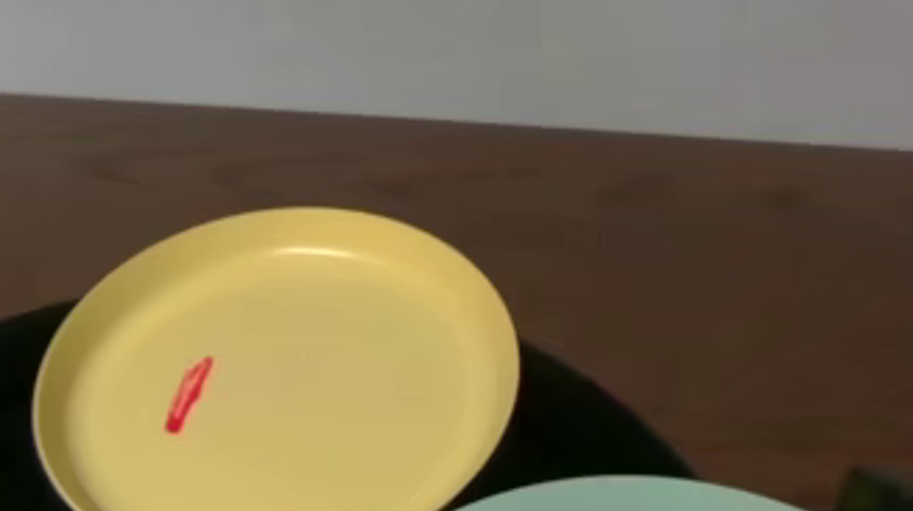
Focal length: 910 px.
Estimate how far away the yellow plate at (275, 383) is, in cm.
34.1
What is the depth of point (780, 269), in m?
0.460
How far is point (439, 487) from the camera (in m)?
0.307
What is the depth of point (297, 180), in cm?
56.0
